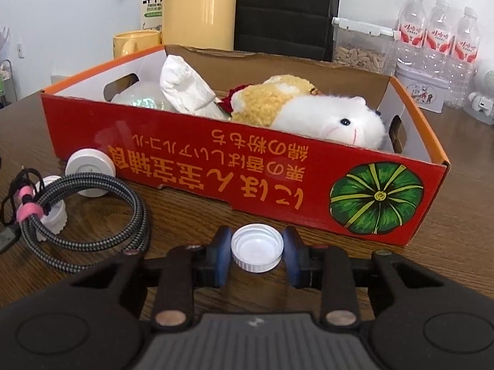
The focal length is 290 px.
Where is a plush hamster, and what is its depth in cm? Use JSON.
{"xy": [340, 120], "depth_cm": 18.3}
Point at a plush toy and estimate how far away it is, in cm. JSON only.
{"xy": [257, 104], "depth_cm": 21.0}
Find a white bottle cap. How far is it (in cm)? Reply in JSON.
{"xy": [255, 244], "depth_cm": 13.8}
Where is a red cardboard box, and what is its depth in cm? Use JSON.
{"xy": [364, 193], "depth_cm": 16.9}
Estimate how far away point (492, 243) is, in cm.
18.5
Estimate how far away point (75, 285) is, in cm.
6.5
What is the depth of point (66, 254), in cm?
15.3
